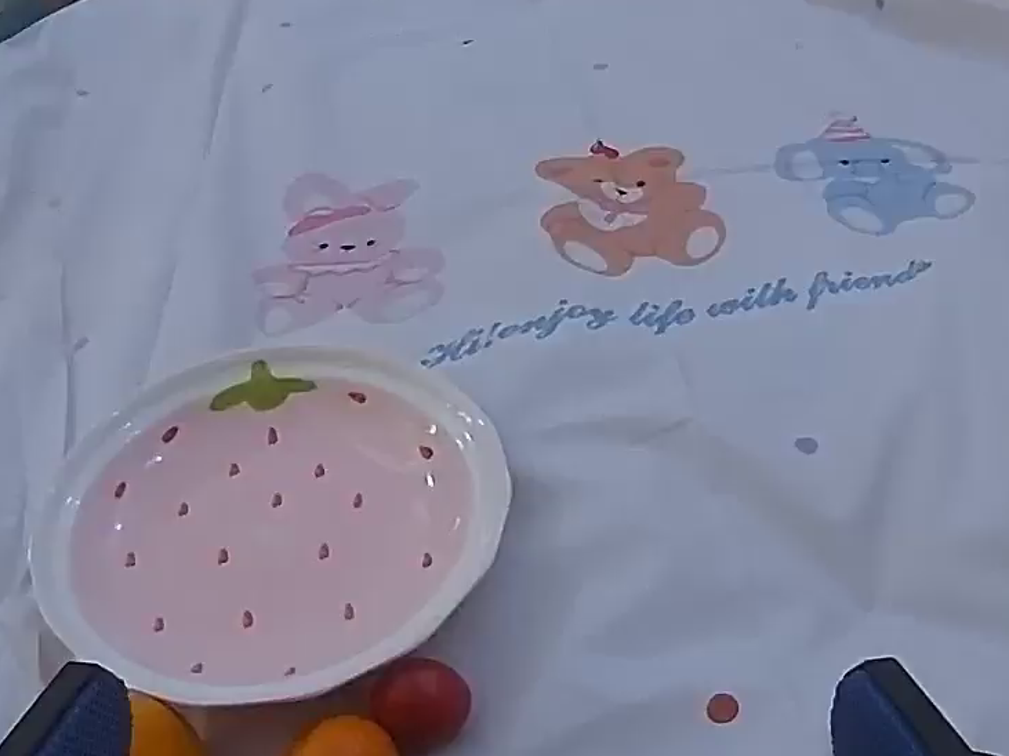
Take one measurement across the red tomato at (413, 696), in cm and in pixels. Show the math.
Real size ~ 3.3 cm
Endpoints: (386, 668), (454, 738)
Size in pixels = sqrt((454 - 386)**2 + (738 - 668)**2) = 98 px
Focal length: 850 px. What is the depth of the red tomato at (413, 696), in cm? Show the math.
Depth = focal length * real size / size in pixels = 850 * 3.3 / 98 = 28.6 cm
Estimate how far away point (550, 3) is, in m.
0.752
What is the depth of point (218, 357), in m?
0.402
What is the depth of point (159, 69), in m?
0.675
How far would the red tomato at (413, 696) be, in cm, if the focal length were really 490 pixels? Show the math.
Depth = focal length * real size / size in pixels = 490 * 3.3 / 98 = 16.5 cm
